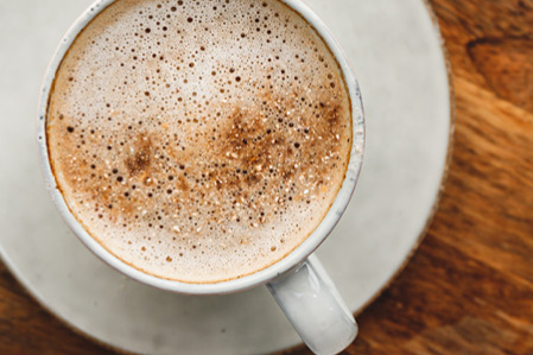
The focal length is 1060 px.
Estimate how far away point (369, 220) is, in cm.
32.2
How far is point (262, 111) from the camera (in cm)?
30.0
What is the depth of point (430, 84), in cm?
31.8
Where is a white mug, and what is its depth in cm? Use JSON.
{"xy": [296, 267], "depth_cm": 28.5}
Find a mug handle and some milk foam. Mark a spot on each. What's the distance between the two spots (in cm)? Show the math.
Mug handle: at (315, 308), depth ≈ 28.2 cm
Milk foam: at (200, 130), depth ≈ 30.1 cm
Gap in the image plane ≈ 5.6 cm
Depth gap = 30.1 - 28.2 = 1.9 cm
Straight-line distance = √(gap in the image plane² + depth gap²) = √(5.6² + 1.9²) = 5.9 cm
